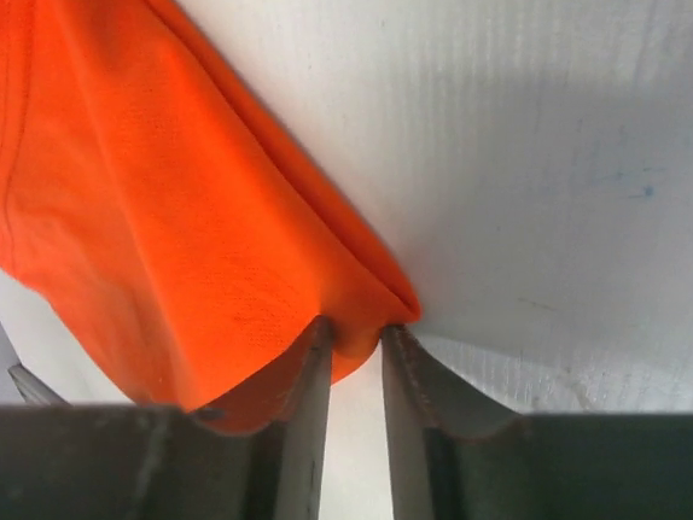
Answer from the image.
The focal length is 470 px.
(1) Point (x=239, y=7) and point (x=13, y=164): which one is nearer to the camera?
[A] point (x=13, y=164) [B] point (x=239, y=7)
Solution: [B] point (x=239, y=7)
(2) Estimate the distance between the camera and point (x=336, y=302).
[A] 134.4 cm [B] 14.9 cm [C] 31.0 cm [D] 64.5 cm
Solution: [B] 14.9 cm
(3) depth of point (x=429, y=212)
[A] 12.9 cm [B] 25.7 cm
Solution: [A] 12.9 cm
(4) I need the actual distance from point (x=517, y=225) to point (x=13, y=164), not the on-screen one.
[A] 47.2 cm [B] 26.2 cm
Solution: [B] 26.2 cm
(5) From where this photo was taken, how far away is point (x=517, y=225)?
[A] 11.3 cm [B] 2.4 cm [C] 24.7 cm [D] 5.2 cm
Solution: [A] 11.3 cm
(6) distance camera point (x=435, y=124)
[A] 6.6 cm [B] 11.7 cm
Solution: [B] 11.7 cm
(7) Measure how far point (x=583, y=233) and point (x=336, y=302) are from each other.
[A] 7.5 cm [B] 12.1 cm
Solution: [A] 7.5 cm
